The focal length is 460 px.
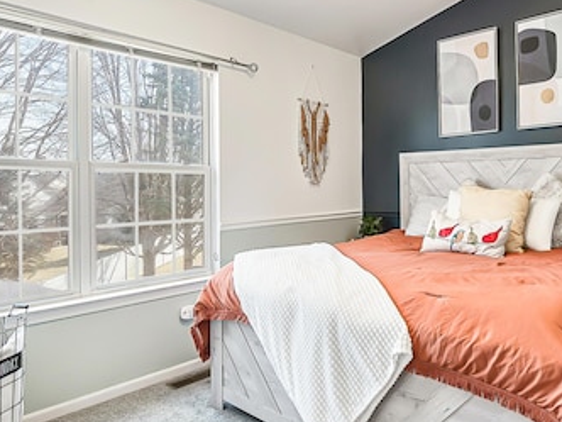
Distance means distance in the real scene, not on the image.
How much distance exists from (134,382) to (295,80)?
8.10 feet

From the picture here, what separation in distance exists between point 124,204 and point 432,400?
2.18 m

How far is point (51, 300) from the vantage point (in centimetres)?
276

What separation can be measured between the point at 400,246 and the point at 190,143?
1612mm

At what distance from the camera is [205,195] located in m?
3.39

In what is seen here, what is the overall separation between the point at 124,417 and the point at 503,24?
142 inches

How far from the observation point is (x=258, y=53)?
3.56 metres

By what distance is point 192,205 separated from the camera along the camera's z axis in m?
3.34

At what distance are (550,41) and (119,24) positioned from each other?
289 centimetres

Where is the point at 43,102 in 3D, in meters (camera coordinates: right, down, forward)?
(-1.27, -0.61, 2.73)

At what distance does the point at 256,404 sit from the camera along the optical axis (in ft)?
7.86

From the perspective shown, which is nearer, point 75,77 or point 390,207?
point 75,77

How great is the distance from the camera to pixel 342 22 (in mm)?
3743

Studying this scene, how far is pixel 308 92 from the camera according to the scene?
3946 millimetres

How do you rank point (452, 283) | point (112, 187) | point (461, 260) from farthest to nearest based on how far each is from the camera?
point (112, 187), point (461, 260), point (452, 283)

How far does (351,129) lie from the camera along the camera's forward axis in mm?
4334

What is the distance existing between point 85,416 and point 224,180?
1595 mm

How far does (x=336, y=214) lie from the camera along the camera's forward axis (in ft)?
13.9

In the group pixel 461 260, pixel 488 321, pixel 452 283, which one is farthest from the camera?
pixel 461 260

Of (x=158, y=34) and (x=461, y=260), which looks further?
(x=158, y=34)

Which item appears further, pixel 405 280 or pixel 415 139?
pixel 415 139

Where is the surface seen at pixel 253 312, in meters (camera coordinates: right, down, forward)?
(-0.11, 0.46, 2.21)

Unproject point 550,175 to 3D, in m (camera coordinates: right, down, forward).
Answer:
(1.88, -0.25, 2.93)
